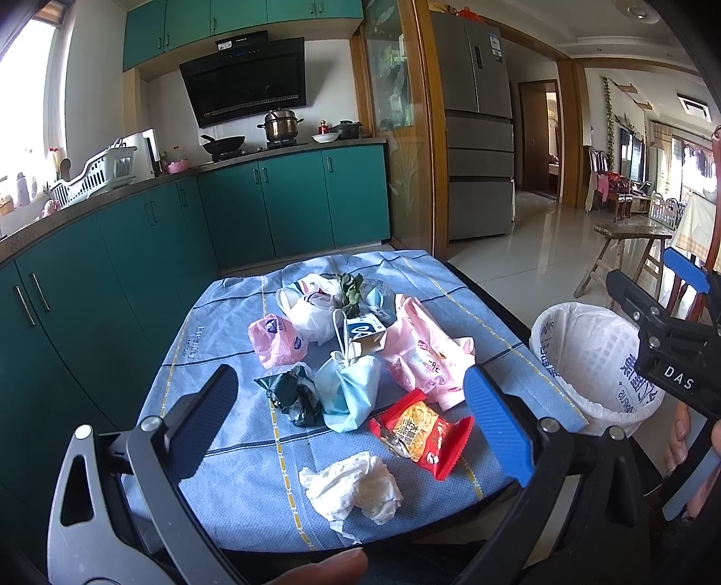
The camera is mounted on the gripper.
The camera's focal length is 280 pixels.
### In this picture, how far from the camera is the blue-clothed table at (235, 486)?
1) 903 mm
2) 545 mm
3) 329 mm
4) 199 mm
4

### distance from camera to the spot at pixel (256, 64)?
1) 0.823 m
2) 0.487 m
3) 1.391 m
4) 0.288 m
3

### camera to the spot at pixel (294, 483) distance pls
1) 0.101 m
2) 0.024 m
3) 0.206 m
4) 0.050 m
3

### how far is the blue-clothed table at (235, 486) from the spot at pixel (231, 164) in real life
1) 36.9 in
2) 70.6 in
2

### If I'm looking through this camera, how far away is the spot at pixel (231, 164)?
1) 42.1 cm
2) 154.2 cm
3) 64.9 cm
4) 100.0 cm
2

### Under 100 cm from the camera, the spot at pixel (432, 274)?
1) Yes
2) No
1

